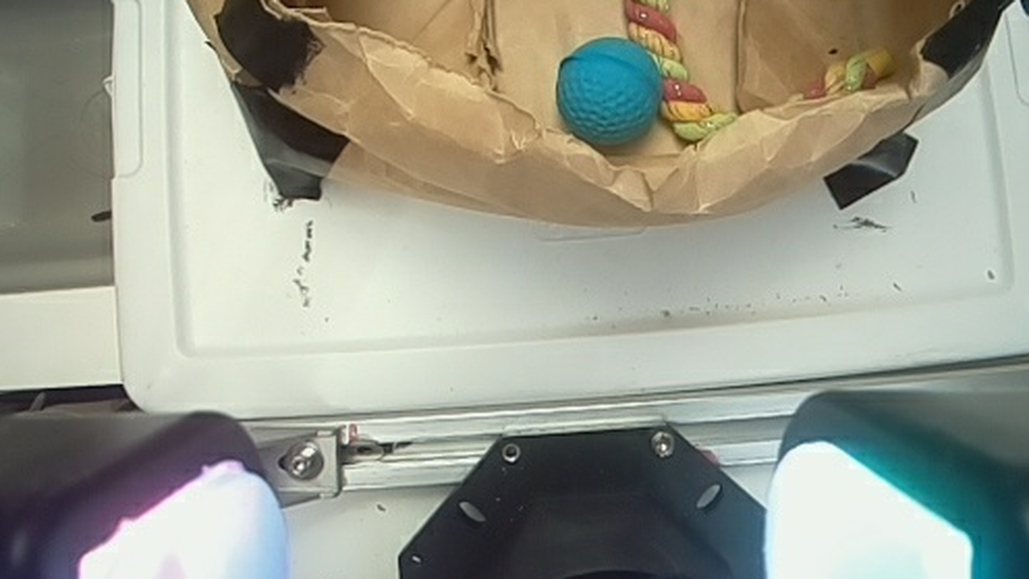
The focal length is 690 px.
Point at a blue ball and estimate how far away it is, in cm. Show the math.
Location: (608, 84)
Edge pixels: (608, 38), (608, 146)
Size in the image = 146 - 38 = 108 px
True size: about 4.1 cm
Distance = focal length * true size / size in the image = 690 * 4.1 / 108 = 26.2 cm
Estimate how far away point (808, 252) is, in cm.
28.4
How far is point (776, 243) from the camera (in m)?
0.28
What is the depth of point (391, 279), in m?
0.29
